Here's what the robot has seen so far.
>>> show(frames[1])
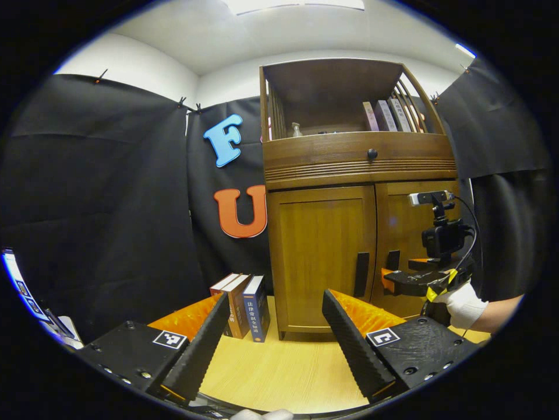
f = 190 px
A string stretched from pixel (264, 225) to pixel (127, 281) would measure 74.2 cm.
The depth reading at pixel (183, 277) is 80.7 cm.
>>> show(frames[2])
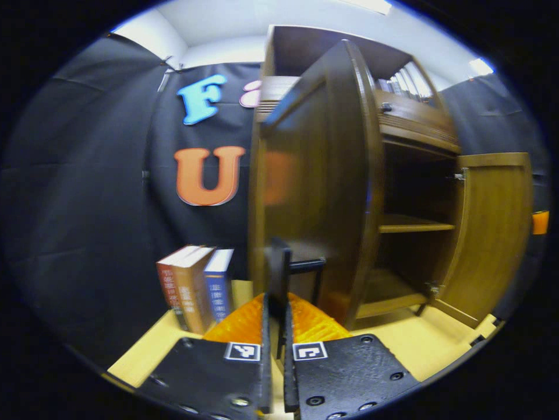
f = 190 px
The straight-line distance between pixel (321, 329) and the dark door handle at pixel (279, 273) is 4.7 cm.
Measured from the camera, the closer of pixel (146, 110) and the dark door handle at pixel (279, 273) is the dark door handle at pixel (279, 273).
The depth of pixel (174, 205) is 73.3 cm.
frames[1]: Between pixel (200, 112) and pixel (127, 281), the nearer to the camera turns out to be pixel (127, 281).
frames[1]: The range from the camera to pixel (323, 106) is 75.7 cm.
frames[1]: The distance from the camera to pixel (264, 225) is 92.9 cm.
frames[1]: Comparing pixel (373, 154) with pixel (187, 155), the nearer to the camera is pixel (373, 154).
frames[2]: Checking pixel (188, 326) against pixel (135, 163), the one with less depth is pixel (188, 326).
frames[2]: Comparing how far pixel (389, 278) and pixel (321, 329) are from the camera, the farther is pixel (389, 278).
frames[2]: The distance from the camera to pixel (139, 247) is 60.1 cm.
